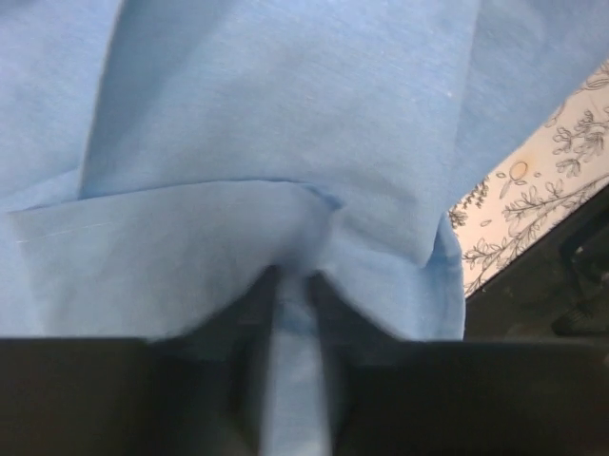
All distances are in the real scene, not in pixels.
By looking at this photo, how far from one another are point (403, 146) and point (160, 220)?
0.081 meters

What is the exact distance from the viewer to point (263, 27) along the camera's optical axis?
95mm

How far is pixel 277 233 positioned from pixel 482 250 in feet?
0.379

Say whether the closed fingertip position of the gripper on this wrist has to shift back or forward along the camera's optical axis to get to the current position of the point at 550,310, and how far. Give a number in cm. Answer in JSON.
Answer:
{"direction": "forward", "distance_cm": 7.2}

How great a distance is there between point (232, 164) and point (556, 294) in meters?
0.208

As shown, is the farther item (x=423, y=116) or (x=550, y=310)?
(x=550, y=310)

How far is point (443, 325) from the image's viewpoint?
163 millimetres

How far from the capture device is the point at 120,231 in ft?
0.395

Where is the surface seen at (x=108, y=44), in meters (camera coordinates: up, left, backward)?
(0.051, 0.051, -0.100)

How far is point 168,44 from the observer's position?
0.098 metres

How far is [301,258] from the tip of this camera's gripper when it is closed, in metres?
0.013

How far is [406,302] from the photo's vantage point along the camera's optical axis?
161mm

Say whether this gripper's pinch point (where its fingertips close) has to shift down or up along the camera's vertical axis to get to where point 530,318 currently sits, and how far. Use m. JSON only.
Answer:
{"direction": "down", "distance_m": 0.034}

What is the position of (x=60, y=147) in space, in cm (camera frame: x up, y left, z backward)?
(2.5, 7.1, -11.0)

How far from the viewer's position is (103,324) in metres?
0.132

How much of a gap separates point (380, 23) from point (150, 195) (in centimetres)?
8.3

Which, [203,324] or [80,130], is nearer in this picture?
[203,324]

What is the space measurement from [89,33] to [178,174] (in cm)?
4.4

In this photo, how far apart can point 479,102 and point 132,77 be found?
0.373ft

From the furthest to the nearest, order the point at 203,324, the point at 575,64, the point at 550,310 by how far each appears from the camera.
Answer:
the point at 550,310, the point at 575,64, the point at 203,324

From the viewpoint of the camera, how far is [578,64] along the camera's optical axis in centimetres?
13.1

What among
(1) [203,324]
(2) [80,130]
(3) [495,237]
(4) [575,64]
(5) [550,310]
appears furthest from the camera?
(5) [550,310]

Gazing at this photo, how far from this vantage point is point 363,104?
106 mm

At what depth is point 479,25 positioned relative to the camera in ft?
0.391

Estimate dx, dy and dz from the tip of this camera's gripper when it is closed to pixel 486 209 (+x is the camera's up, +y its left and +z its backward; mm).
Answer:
(28, -92, -27)

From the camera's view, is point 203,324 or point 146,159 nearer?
point 203,324

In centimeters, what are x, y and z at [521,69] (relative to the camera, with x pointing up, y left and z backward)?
(5.6, -7.8, -12.9)
